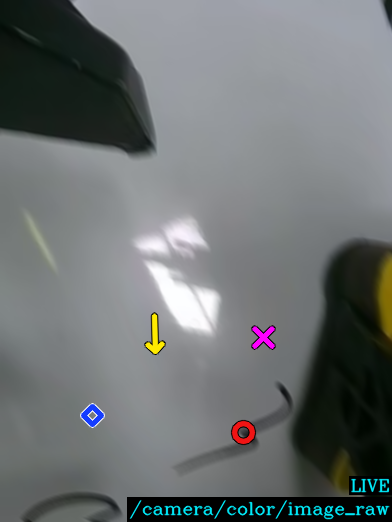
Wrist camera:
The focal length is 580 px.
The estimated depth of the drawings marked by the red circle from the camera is 17 cm.
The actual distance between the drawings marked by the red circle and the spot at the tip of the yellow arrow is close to 4 cm.
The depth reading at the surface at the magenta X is 17 cm.
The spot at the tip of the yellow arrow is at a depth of 16 cm.
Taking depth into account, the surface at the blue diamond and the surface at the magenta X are 5 cm apart.
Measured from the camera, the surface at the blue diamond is 15 cm away.
